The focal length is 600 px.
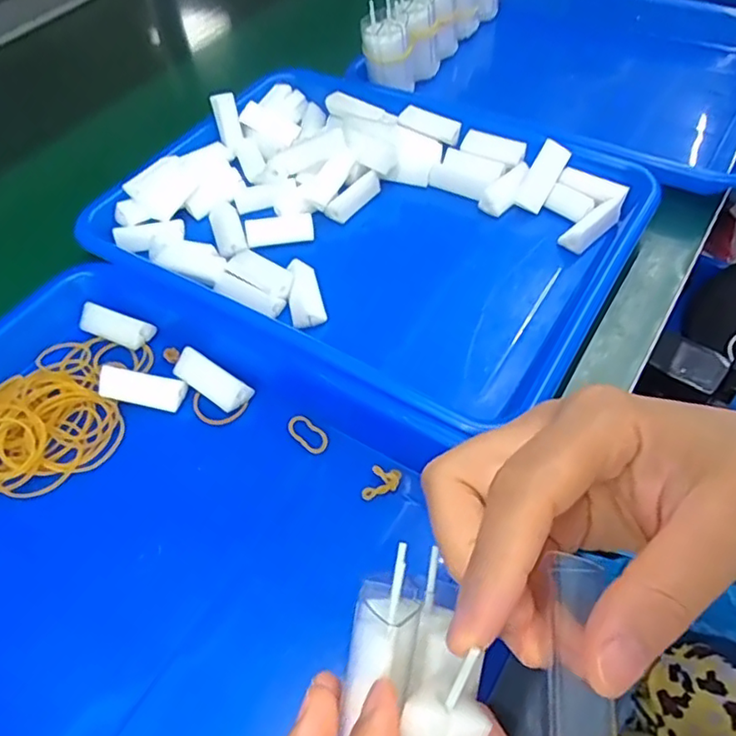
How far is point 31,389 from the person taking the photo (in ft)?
1.09

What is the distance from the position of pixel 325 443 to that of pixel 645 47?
0.50 metres

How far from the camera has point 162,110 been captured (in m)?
1.61

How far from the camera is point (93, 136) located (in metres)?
1.57

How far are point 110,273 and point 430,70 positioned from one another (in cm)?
34.1

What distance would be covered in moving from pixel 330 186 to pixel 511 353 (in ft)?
0.63

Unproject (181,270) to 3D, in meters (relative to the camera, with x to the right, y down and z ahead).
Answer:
(-0.122, -0.064, 0.391)

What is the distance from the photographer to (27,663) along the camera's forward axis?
10.34 inches

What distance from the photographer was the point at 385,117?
473mm

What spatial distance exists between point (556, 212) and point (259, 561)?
0.989 feet

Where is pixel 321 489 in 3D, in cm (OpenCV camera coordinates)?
(-2.3, 6.1, 30.3)

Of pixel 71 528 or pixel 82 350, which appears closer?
pixel 71 528

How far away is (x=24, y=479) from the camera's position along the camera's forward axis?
312mm

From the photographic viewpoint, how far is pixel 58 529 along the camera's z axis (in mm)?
298

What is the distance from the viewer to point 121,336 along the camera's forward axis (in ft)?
1.20

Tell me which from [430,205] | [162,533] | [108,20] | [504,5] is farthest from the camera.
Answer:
[108,20]

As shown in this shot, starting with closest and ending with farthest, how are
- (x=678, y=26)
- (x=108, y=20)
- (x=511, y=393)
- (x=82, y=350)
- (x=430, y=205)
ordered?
(x=511, y=393), (x=82, y=350), (x=430, y=205), (x=678, y=26), (x=108, y=20)

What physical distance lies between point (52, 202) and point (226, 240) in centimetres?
144.6

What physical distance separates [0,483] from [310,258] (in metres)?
0.22

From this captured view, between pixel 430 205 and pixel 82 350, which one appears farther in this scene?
pixel 430 205

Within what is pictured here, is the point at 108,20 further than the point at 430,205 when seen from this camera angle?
Yes

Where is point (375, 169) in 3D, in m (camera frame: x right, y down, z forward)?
(0.006, -0.144, 0.434)

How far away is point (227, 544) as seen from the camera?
0.29 metres
